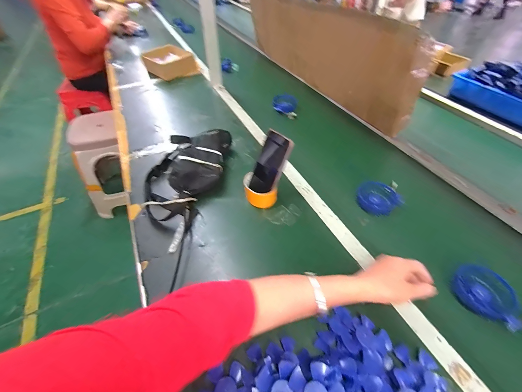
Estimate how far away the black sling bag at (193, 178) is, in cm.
63.7
